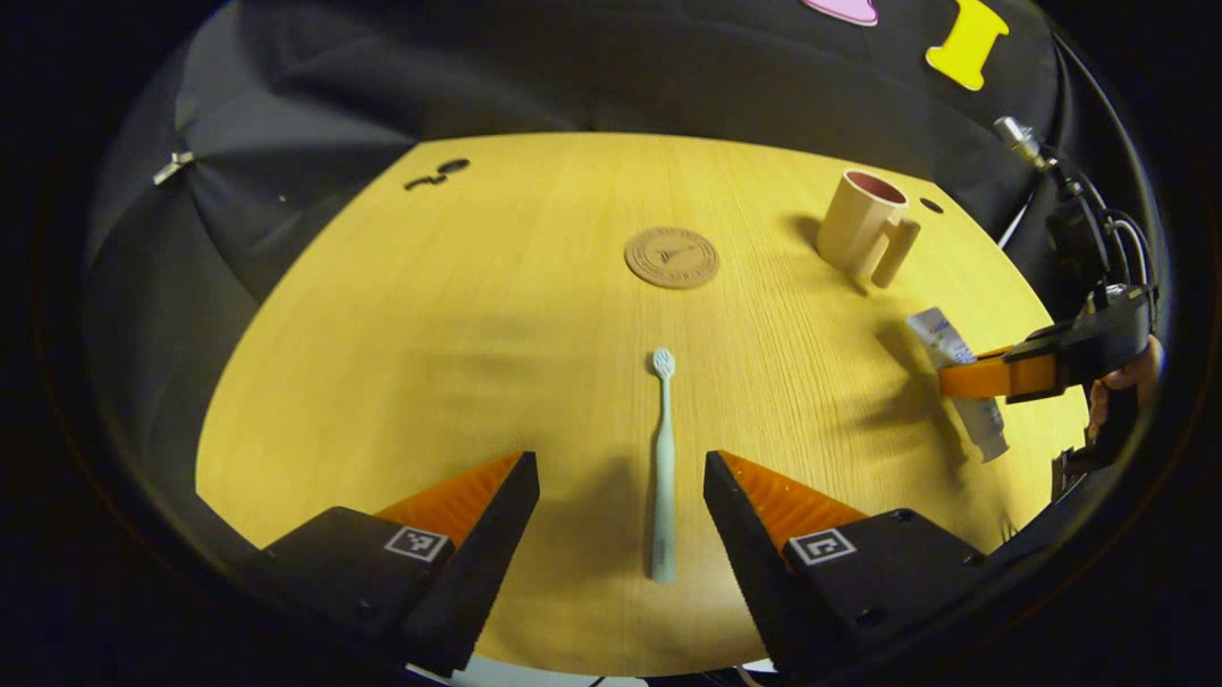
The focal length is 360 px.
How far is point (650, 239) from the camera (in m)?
0.36
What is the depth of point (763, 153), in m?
0.57
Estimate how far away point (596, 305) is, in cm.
29.2
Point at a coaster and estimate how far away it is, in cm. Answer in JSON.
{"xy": [671, 259], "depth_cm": 33.7}
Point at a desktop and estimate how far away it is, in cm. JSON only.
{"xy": [445, 334], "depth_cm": 26.2}
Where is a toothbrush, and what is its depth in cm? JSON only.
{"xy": [662, 466], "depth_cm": 19.7}
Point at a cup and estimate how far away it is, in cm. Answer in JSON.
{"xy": [862, 222], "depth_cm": 29.4}
